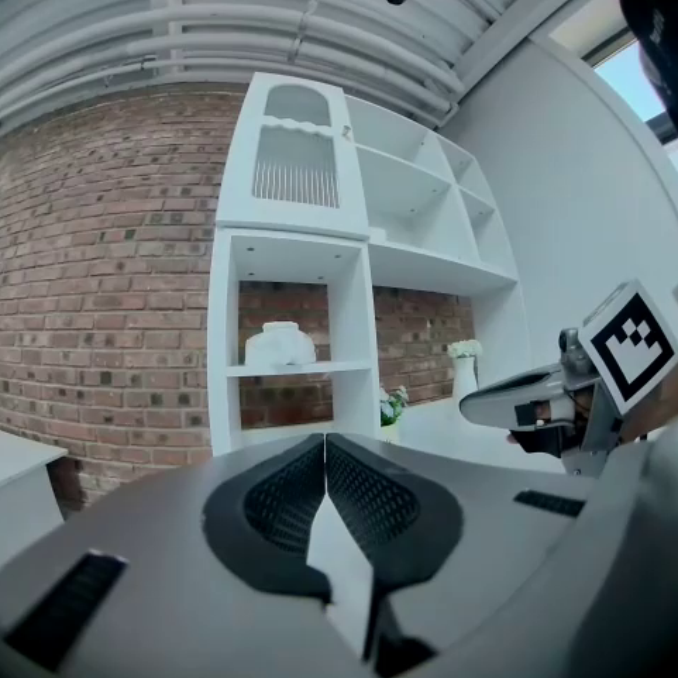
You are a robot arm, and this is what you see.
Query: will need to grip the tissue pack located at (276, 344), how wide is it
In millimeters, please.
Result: 68 millimeters
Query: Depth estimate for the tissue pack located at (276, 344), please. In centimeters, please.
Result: 32.8 centimeters
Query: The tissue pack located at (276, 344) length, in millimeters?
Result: 115 millimeters
